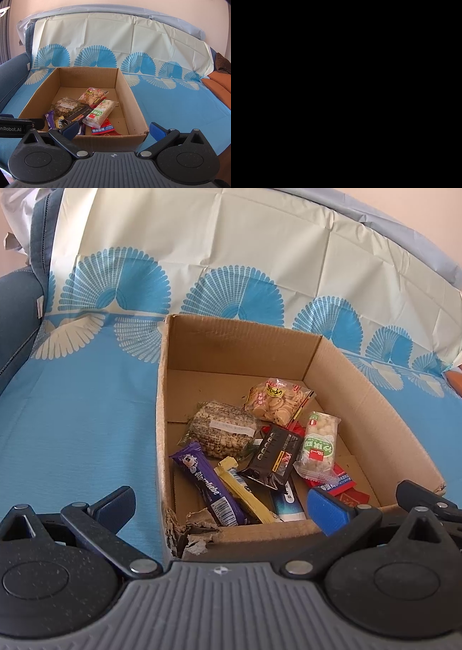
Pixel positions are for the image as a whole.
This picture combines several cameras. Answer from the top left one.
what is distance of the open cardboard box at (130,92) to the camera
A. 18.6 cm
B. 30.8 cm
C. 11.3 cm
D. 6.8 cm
B
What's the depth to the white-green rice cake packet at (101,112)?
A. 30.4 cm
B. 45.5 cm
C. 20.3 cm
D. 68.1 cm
A
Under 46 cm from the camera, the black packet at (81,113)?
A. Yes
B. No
A
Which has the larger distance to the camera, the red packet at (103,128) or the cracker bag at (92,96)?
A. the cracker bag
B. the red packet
A
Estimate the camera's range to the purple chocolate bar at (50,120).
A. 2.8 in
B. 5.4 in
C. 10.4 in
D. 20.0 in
C
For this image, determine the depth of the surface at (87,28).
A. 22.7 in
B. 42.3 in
A
